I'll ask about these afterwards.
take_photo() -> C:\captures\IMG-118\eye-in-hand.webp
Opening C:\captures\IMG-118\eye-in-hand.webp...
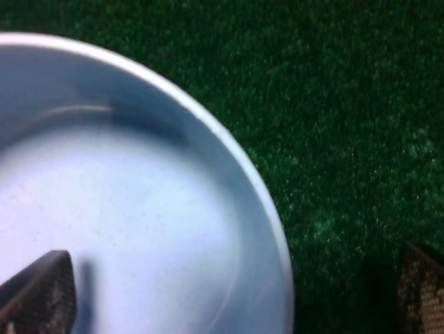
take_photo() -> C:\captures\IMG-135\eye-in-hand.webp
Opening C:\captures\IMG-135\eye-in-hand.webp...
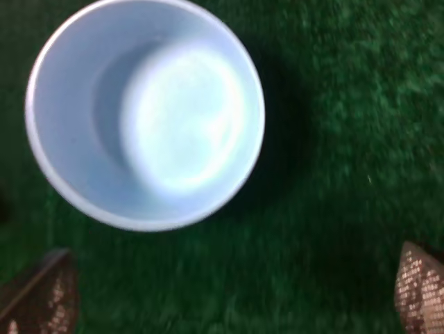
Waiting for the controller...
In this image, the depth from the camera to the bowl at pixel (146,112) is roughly 26.0cm.
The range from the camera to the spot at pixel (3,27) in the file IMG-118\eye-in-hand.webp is 13.9cm.
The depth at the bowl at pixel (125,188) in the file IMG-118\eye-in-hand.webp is 14.2cm.
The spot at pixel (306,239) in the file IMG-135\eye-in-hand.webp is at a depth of 27.4cm.
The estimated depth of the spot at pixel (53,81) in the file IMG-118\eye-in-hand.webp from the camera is 11.4cm.
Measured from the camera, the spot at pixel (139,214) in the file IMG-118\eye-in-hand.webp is 14.4cm away.
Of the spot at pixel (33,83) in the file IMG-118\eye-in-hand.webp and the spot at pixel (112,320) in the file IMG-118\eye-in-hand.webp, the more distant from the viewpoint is the spot at pixel (112,320) in the file IMG-118\eye-in-hand.webp.
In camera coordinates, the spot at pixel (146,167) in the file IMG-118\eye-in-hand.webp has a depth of 14.1cm.
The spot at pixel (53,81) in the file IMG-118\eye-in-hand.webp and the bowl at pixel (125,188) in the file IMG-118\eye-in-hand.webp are 4.3cm apart.
